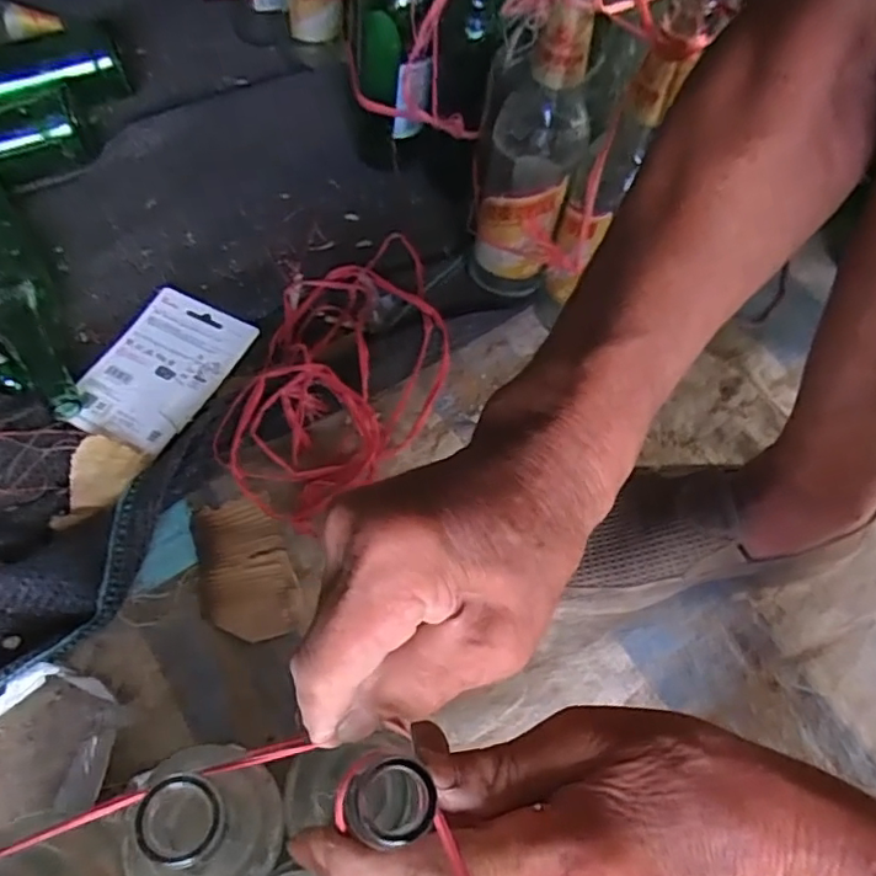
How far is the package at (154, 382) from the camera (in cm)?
57.9
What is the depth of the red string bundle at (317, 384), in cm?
55.8
